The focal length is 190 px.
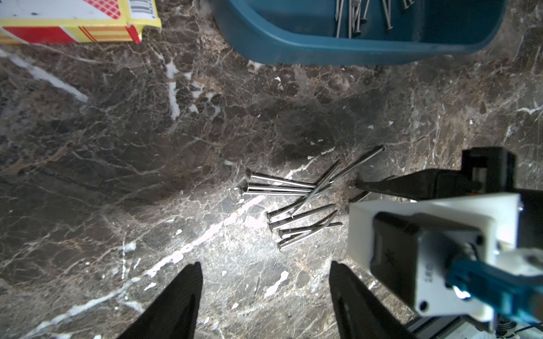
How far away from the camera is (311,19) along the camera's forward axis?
0.556ft

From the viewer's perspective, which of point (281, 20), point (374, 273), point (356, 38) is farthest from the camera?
point (356, 38)

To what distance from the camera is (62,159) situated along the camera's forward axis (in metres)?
0.126

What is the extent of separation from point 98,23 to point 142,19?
0.024m

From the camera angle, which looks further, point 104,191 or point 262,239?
point 262,239

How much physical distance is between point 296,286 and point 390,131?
0.189 metres

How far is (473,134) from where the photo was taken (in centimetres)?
26.5

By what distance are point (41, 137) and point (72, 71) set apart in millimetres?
44

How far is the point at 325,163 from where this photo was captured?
0.628 ft

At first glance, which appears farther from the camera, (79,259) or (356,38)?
(356,38)

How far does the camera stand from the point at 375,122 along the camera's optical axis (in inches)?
8.16

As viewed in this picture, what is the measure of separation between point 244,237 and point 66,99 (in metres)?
0.157

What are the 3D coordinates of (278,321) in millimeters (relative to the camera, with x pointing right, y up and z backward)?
(12, -148, -191)

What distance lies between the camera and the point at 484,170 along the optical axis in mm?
112

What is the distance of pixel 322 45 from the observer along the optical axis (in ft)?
0.344

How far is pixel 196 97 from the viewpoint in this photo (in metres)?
0.148

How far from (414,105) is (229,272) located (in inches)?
10.41

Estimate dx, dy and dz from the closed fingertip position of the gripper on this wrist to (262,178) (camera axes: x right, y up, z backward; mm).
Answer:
(-4, 39, -73)

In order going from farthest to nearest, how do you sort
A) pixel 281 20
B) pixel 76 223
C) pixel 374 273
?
pixel 281 20 > pixel 76 223 > pixel 374 273

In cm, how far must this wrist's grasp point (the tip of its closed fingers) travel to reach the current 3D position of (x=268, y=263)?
9.4

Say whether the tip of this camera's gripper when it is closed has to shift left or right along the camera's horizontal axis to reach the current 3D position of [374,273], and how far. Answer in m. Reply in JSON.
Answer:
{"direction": "right", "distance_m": 0.049}

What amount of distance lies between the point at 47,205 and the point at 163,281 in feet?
0.303

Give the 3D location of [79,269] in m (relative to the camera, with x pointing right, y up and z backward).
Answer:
(-0.132, -0.070, -0.134)

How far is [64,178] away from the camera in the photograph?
0.416ft

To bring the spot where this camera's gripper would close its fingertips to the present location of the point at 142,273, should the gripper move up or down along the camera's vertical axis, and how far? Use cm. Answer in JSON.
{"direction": "down", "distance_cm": 2.8}

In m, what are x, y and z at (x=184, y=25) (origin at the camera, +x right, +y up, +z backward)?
(-0.061, 0.097, -0.141)

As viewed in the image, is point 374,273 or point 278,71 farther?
point 278,71
